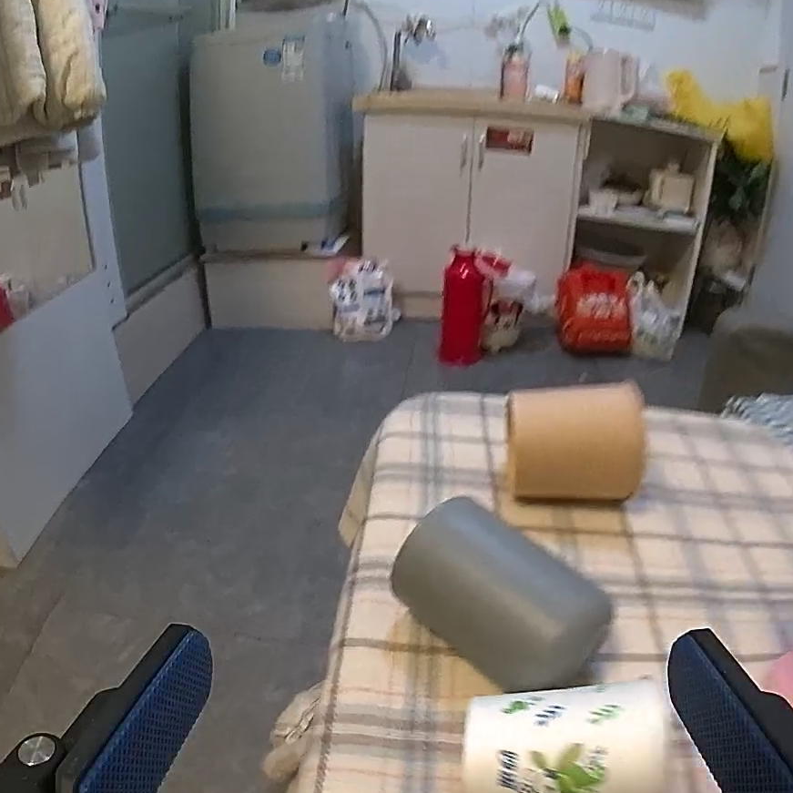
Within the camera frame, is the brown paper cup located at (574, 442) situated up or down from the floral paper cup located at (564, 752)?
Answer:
up
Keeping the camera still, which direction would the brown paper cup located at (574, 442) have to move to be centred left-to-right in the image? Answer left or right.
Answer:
left
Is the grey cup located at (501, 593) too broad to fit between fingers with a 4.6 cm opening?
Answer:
yes
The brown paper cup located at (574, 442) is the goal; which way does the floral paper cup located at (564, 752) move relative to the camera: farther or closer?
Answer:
farther
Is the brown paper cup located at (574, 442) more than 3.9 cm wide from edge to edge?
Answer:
yes
